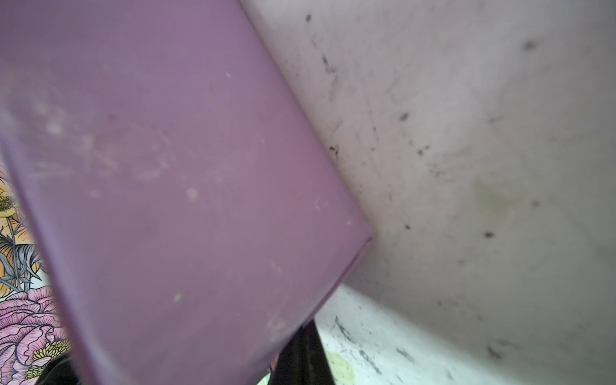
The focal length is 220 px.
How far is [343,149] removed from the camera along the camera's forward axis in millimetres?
80

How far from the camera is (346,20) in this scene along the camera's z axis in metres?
0.065

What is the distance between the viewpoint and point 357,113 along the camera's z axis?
7.2 centimetres

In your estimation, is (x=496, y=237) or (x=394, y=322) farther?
(x=394, y=322)

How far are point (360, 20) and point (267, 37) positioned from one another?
3.9cm

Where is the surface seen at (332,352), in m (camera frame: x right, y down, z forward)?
(0.015, 0.094, 0.133)

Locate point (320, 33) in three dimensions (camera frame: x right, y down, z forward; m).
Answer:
(0.004, -0.047, 0.072)

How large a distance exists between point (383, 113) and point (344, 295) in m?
0.080

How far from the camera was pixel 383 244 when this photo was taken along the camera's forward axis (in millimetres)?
81

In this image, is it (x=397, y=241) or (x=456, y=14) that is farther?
(x=397, y=241)

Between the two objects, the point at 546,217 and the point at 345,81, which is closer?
the point at 546,217

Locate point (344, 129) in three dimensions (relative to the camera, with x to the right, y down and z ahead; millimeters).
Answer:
(12, -20, 77)

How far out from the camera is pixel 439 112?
0.057m

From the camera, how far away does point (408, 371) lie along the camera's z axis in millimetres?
92

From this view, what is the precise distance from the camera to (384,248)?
0.081m

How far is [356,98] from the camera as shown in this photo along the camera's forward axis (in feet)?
0.230

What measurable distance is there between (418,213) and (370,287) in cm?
4.1

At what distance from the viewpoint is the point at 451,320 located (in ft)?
0.236

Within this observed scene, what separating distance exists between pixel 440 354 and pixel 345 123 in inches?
3.35

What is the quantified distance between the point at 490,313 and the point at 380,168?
0.050m
